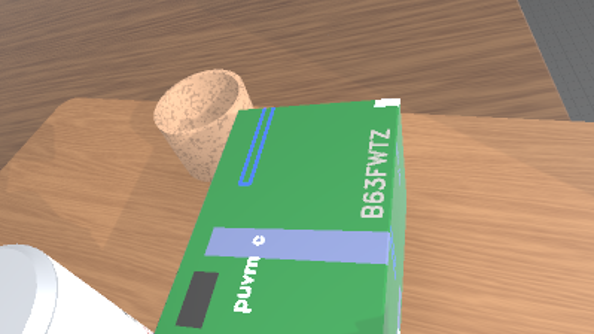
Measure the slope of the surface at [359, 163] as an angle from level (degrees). 0 deg
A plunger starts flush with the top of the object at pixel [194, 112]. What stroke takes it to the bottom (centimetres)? 4.8 centimetres
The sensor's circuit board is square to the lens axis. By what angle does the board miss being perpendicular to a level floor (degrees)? 46 deg
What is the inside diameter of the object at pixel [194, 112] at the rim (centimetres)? 6.1 centimetres
